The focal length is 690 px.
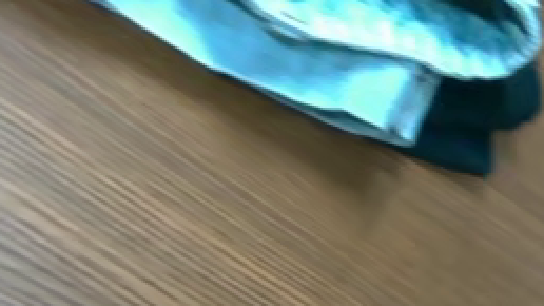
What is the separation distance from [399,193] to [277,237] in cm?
6.2

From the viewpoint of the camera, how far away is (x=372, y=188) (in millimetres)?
284

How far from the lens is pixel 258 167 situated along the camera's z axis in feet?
0.88

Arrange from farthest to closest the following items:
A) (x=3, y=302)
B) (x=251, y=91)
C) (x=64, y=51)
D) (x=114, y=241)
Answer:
(x=251, y=91) → (x=64, y=51) → (x=114, y=241) → (x=3, y=302)

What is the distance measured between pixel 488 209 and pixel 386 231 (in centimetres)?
6.0

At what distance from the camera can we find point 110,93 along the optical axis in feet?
0.84

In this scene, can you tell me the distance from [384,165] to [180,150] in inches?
3.41

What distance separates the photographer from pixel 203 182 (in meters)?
0.26

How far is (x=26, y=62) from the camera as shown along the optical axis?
0.25 metres

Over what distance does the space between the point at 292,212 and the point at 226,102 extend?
1.93 inches

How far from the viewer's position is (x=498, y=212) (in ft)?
1.01

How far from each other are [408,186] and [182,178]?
98 mm

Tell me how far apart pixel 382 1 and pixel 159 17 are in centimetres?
8.2

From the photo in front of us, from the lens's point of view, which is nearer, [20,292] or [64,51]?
[20,292]

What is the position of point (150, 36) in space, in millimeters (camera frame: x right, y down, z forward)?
(-43, -42, 273)

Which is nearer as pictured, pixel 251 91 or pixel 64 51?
pixel 64 51

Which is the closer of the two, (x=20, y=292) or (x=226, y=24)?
(x=20, y=292)

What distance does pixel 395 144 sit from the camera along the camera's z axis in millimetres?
296

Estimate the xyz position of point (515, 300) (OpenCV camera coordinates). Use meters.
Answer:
(0.108, 0.066, 0.290)

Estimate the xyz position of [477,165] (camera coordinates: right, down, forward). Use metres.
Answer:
(0.093, 0.005, 0.301)

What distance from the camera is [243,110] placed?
0.28 meters

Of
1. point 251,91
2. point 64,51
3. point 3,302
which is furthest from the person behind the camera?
point 251,91

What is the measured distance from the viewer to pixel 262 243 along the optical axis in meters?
0.25
